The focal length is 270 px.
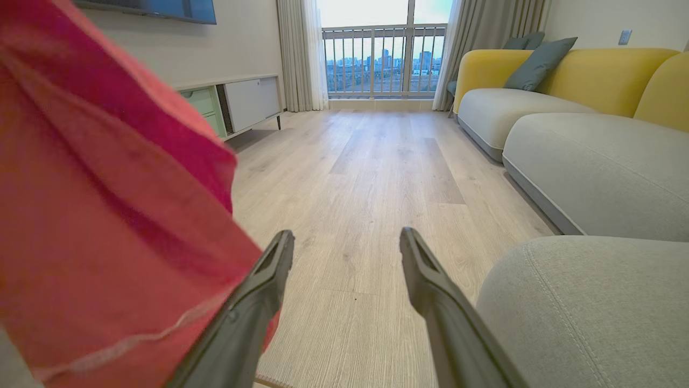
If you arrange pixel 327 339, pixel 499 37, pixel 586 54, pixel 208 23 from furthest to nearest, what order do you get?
pixel 499 37 → pixel 208 23 → pixel 586 54 → pixel 327 339

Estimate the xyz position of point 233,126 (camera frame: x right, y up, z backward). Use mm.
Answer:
(-791, 494, -1931)

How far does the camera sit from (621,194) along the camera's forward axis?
715 millimetres

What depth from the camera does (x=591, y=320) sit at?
0.300 meters

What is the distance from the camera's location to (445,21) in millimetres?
3582

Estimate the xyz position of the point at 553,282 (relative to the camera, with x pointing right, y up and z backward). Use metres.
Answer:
(0.287, -0.120, -0.363)

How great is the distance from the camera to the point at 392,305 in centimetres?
76.5

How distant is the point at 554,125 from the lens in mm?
1168

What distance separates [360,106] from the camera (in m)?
3.996

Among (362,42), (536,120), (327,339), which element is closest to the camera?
(327,339)

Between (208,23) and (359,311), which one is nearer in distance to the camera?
(359,311)

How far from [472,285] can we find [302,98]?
3.630 metres

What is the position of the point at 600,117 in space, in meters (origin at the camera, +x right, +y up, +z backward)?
(1.187, 0.362, -1.206)

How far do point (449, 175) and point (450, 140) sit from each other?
0.811 meters

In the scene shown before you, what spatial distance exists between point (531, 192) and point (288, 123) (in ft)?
8.492

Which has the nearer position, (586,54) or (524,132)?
(524,132)

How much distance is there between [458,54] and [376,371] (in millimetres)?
3826

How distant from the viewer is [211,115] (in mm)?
1694

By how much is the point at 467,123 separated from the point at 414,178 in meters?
1.109

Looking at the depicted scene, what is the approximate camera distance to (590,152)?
0.880 metres

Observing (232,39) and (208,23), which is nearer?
(208,23)

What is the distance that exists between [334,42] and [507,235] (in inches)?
147.46

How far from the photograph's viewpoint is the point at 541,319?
33.8cm
